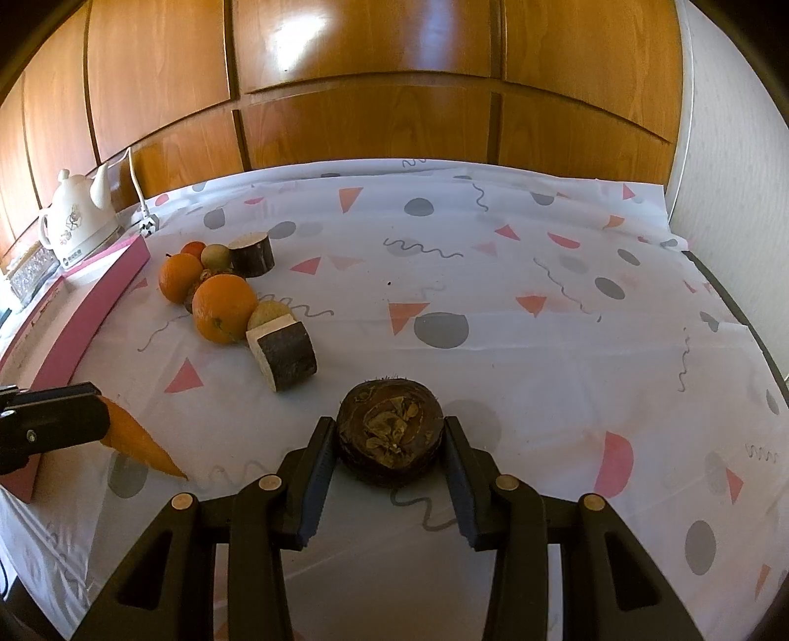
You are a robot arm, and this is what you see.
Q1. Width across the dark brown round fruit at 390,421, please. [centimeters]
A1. 3.7 cm

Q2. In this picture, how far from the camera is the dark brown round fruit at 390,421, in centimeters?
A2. 10.4 cm

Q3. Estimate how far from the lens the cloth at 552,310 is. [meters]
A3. 0.178 m

